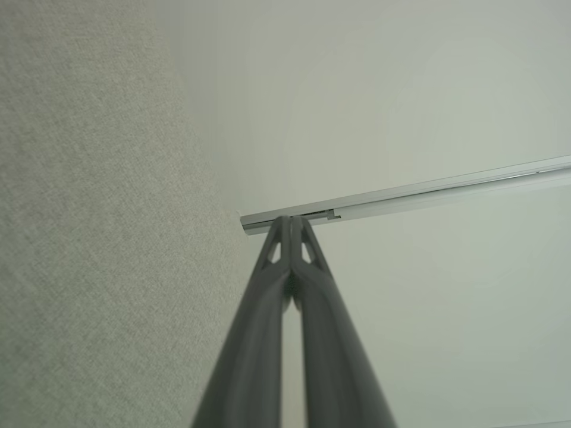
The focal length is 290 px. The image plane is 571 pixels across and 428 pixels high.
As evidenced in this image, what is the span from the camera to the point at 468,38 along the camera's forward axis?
1.750 feet

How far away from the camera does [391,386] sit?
1036 mm

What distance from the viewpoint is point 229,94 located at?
64.1 centimetres

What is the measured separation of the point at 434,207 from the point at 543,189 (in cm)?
25.7

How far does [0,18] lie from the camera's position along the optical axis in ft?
0.50

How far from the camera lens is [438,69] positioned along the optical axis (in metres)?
0.57

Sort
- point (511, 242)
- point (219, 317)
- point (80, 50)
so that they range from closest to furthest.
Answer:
point (80, 50) → point (219, 317) → point (511, 242)

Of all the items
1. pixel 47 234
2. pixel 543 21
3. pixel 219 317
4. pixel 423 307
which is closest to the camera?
pixel 47 234

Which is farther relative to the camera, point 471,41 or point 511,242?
point 511,242

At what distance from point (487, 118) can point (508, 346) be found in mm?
693

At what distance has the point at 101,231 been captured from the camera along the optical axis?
7.56 inches

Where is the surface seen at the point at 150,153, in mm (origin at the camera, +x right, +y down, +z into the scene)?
(-117, -54, 257)

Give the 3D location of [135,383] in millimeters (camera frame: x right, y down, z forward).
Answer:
(-98, 111, 196)

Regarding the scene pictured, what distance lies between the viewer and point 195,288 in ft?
0.92

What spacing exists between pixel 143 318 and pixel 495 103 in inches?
28.61

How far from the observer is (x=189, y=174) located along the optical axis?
1.030ft

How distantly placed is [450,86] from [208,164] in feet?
1.74

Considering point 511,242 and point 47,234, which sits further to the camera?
point 511,242

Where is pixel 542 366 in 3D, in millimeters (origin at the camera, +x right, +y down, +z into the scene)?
(790, 472, 851)

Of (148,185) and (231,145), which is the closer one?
(148,185)

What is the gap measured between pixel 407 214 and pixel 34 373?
0.73 meters

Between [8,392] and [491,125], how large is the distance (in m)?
0.79

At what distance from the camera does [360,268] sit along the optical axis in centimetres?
82.5
